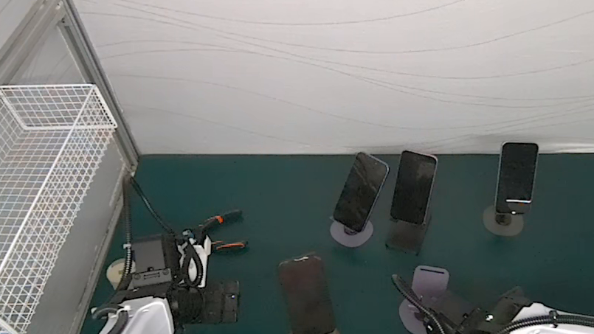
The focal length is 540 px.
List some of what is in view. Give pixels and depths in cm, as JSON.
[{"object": "black phone", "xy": [516, 178], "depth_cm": 102.0}, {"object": "black phone", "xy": [367, 179], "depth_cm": 101.3}, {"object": "black stand", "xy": [406, 237], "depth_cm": 111.1}, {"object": "grey stand", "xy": [500, 223], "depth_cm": 112.9}, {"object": "purple stand", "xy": [344, 236], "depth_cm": 110.6}, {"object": "black phone", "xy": [412, 192], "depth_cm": 104.0}]
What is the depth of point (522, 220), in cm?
113.5
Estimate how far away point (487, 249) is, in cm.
111.3
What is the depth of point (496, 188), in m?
1.051
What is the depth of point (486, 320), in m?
0.672
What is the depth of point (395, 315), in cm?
97.4
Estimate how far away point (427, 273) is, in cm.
91.5
